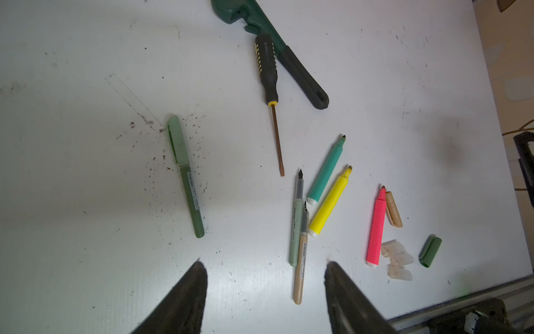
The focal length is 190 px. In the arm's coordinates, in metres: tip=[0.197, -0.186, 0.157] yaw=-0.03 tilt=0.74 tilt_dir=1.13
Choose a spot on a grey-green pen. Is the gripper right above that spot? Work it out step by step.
Grey-green pen: pixel (299, 202)
Spot straight below the gripper: (224, 234)
Error right in the image ≈ 0.098 m
Error up in the image ≈ 0.037 m
Image right, in the arm's axes = (cos(yaw), sin(yaw)) = (cos(-0.03), sin(-0.03)) = (1.000, -0.030)
Image up, in the arm's axes = (-sin(yaw), cos(yaw)) = (0.030, 1.000)
Move = error right · image right + error up · image up = 0.098 · (1.000, -0.030) + 0.037 · (0.030, 1.000) = (0.099, 0.034) m
Target = tip + move = (0.197, -0.186) + (0.099, 0.034) = (0.296, -0.152) m
Distance to move = √(0.099² + 0.034²) = 0.105 m
Lined up (within 0.02 m)? 0.105 ≥ 0.02, so no
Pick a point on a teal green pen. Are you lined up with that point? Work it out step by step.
Teal green pen: pixel (173, 124)
Spot straight below the gripper: (224, 234)
Error right in the image ≈ -0.066 m
Error up in the image ≈ 0.121 m
Image right, in the arm's axes = (cos(yaw), sin(yaw)) = (cos(-0.03), sin(-0.03)) = (1.000, -0.030)
Image up, in the arm's axes = (-sin(yaw), cos(yaw)) = (0.030, 1.000)
Move = error right · image right + error up · image up = -0.066 · (1.000, -0.030) + 0.121 · (0.030, 1.000) = (-0.062, 0.123) m
Target = tip + move = (0.197, -0.186) + (-0.062, 0.123) = (0.135, -0.063) m
Distance to move = √((-0.062)² + 0.123²) = 0.138 m
Lined up (within 0.02 m)? 0.138 ≥ 0.02, so no
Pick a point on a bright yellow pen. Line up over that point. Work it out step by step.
Bright yellow pen: pixel (323, 213)
Spot straight below the gripper: (224, 234)
Error right in the image ≈ 0.134 m
Error up in the image ≈ 0.022 m
Image right, in the arm's axes = (cos(yaw), sin(yaw)) = (cos(-0.03), sin(-0.03)) = (1.000, -0.030)
Image up, in the arm's axes = (-sin(yaw), cos(yaw)) = (0.030, 1.000)
Move = error right · image right + error up · image up = 0.134 · (1.000, -0.030) + 0.022 · (0.030, 1.000) = (0.135, 0.018) m
Target = tip + move = (0.197, -0.186) + (0.135, 0.018) = (0.332, -0.168) m
Distance to move = √(0.135² + 0.018²) = 0.136 m
Lined up to begin with (within 0.02 m)? 0.136 ≥ 0.02, so no
